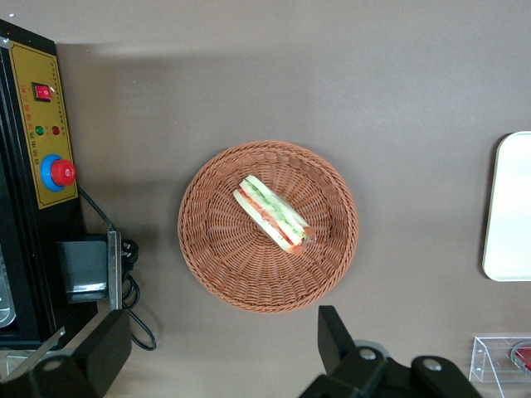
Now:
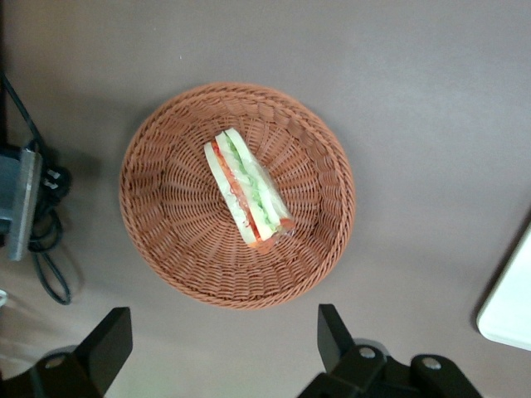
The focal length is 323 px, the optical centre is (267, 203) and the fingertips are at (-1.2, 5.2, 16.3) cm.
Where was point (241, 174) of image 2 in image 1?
[266, 205]
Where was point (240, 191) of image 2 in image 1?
[269, 217]
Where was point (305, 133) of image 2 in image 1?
[303, 163]
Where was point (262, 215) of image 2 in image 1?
[290, 228]
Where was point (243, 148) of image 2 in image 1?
[262, 186]
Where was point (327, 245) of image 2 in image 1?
[344, 240]
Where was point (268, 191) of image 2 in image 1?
[289, 211]
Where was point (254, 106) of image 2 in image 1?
[261, 155]
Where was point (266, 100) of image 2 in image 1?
[269, 149]
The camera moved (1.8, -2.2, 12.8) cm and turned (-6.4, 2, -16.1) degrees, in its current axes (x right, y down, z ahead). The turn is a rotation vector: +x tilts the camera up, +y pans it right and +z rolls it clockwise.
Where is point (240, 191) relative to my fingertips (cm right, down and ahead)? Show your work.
In image 1: (269, 217)
Lens distortion: small
Without the rotation = (269, 217) rotated by (6.4, -2, 16.1) degrees = (259, 180)
Parallax in x = 259 − 240 = 19 px
Pixels from centre = 259 − 267 = -8 px
Depth = (focal length × move right − pixels from centre × move ahead) ÷ parallax = (323 × 1.8 − (-8) × 12.8) ÷ 19 = (581.4 − (-102.4)) ÷ 19 = 683.8 ÷ 19 = 36.0 cm
Right of the camera = (x − centre x) × depth ÷ focal length = (240 − 267) × 36.0 ÷ 323 = -3.0 cm
Down from the camera = (y − centre y) × depth ÷ focal length = (191 − 203) × 36.0 ÷ 323 = -1.3 cm
From the fingertips = (right, down, depth) − fingertips = (-3.0, -1.3, 36.0) − (-1.2, 5.2, 16.3) = (-1.8, -6.5, 19.7) cm
Between the fingers? no
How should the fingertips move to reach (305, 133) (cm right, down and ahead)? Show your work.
In image 1: (303, 163)
Lens distortion: small
Without the rotation = (303, 163) rotated by (6.4, -2, 16.1) degrees = (307, 137)
Parallax in y = 137 − 133 = 4 px, too small to triangulate
Depth ≈ 37.3 cm
Right of the camera = (x − centre x) × depth ÷ focal length = (305 − 267) × 37.3 ÷ 323 = 4.4 cm
Down from the camera = (y − centre y) × depth ÷ focal length = (133 − 203) × 37.3 ÷ 323 = -8.1 cm
From the fingertips = (right, down, depth) − fingertips = (4.4, -8.1, 37.3) − (-1.2, 5.2, 16.3) = (5.6, -13.3, 21.0) cm
Between the fingers? no
